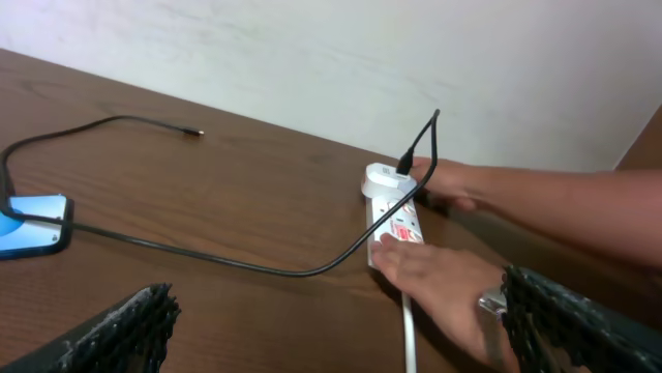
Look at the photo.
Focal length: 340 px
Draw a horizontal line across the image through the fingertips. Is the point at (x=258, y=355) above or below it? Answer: below
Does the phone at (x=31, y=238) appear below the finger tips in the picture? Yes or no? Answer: no
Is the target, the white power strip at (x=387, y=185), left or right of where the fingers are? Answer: right
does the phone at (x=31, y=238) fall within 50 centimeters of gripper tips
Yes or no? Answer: yes
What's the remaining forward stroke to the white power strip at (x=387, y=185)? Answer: 32.1 centimeters
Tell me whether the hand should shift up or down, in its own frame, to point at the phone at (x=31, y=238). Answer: down
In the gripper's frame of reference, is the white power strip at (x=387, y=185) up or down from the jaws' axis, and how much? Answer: down by 10.9 centimeters
